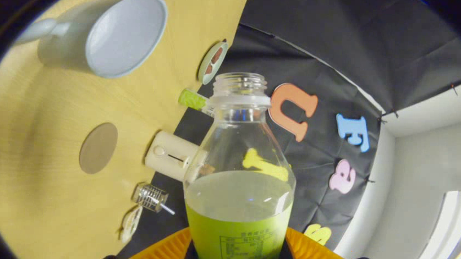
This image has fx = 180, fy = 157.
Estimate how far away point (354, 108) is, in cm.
107.0
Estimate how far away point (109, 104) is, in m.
0.240
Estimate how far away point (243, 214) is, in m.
0.082
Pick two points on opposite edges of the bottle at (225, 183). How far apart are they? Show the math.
Physical span: about 6.2 cm
Edges: (185, 175), (293, 199)
Span in the image = sqrt((293 - 185)^2 + (199 - 175)^2) = 111 px
